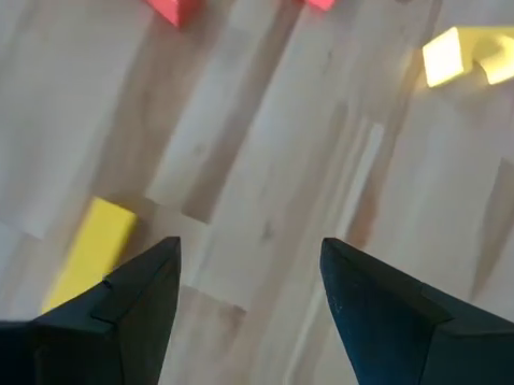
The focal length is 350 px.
**If we only count the gripper's forward direction, how far is the yellow bar @ (94, 247) from the fingertips?**
78 millimeters

**Sideways adjustment for the yellow bar @ (94, 247)?**
left 85 millimeters

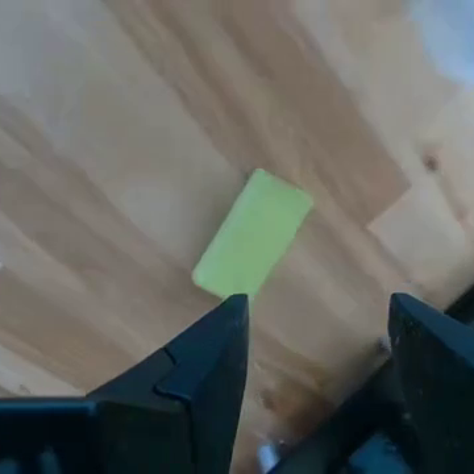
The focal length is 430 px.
**If we only count the gripper's forward direction, how far is the light green bar @ (253, 236) from the fingertips?**
91 millimeters

**Sideways adjustment for the light green bar @ (253, 236)?**
left 25 millimeters

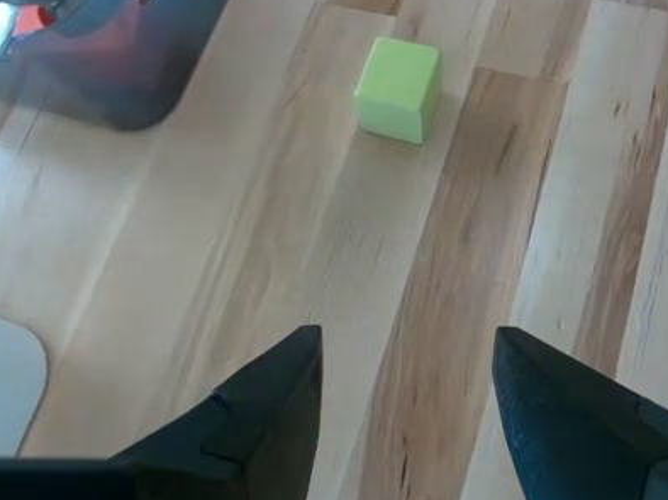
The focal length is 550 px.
**If we only count the gripper's forward direction, how far is the green cube from the fingertips?**
137 millimeters

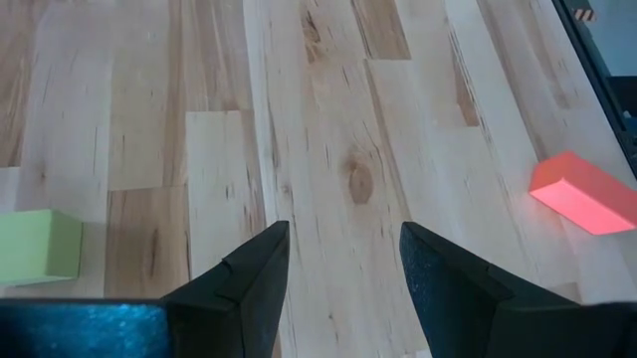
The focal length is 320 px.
**If we only count the gripper's forward direction, how far is the green block from the fingertips?**
26 millimeters

